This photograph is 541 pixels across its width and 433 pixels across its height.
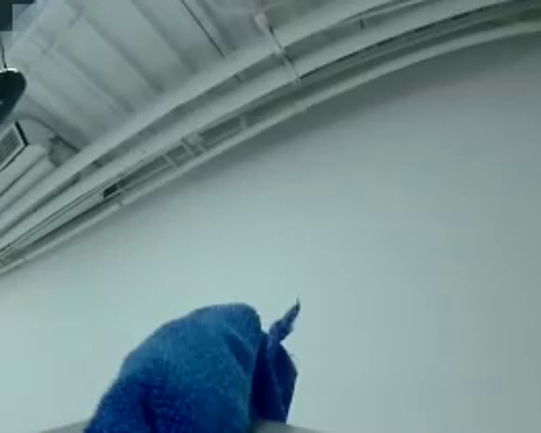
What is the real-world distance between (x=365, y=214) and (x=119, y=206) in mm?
1333

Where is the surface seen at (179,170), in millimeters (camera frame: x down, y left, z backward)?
(-245, 460, -1582)

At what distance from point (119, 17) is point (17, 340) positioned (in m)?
2.223

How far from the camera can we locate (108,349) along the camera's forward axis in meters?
1.342

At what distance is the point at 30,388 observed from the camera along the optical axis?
1412 mm

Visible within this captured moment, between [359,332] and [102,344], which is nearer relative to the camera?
[359,332]

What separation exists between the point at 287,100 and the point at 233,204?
0.548m

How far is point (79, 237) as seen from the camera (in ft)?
6.164

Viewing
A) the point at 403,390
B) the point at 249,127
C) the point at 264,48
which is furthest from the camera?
the point at 249,127

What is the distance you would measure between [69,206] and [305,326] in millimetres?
1700

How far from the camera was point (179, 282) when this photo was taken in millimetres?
1390

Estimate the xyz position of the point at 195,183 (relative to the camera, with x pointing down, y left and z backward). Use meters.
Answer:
(-0.182, 0.388, -1.646)

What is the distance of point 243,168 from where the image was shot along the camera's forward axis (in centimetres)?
156.0

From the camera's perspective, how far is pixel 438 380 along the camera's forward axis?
2.858 ft

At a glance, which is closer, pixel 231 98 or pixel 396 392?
pixel 396 392

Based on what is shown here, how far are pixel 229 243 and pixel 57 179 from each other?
1.041m

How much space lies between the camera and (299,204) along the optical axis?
4.416 feet

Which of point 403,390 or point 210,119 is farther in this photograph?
point 210,119

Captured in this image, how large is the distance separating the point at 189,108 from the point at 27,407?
206.7cm

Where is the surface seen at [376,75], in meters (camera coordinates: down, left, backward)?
(-0.579, -0.451, -1.307)

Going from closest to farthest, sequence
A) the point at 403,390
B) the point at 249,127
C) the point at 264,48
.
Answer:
the point at 403,390 → the point at 264,48 → the point at 249,127

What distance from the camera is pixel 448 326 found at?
36.85 inches

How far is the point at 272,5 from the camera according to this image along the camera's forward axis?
1.326 meters
